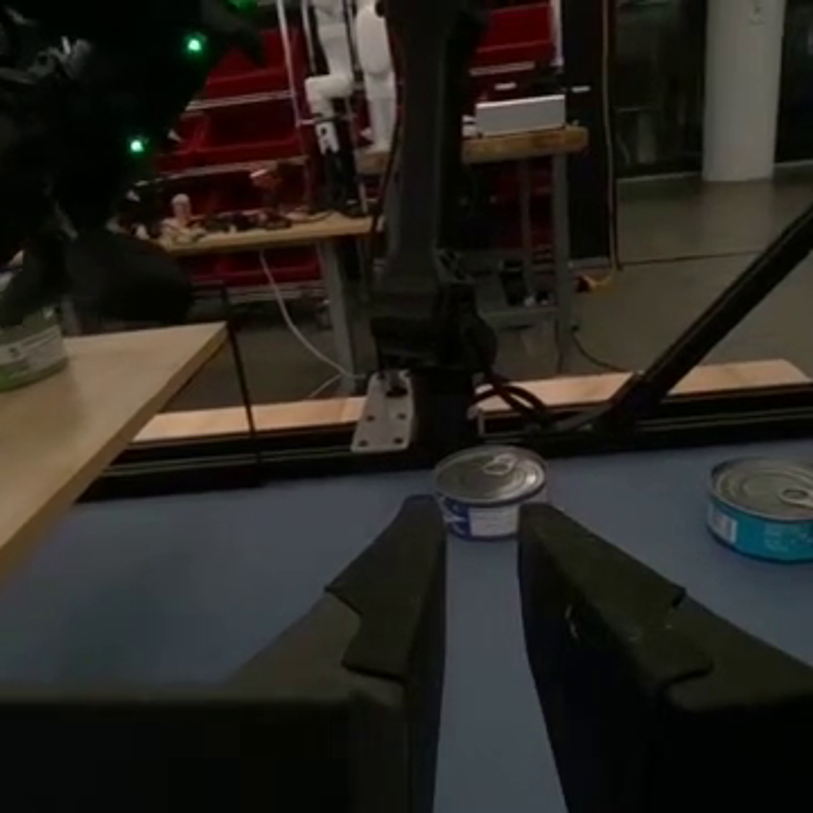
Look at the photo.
If you counted objects on each side of the photo's vertical midline, which side's count, left or right, would include the blue-labelled tin @ <777, 497>?
Answer:
Right
Is the blue-labelled tin @ <777, 497> less or more of a hazard to an arm working on the left side of the view than to one on the right?
Answer:
Less
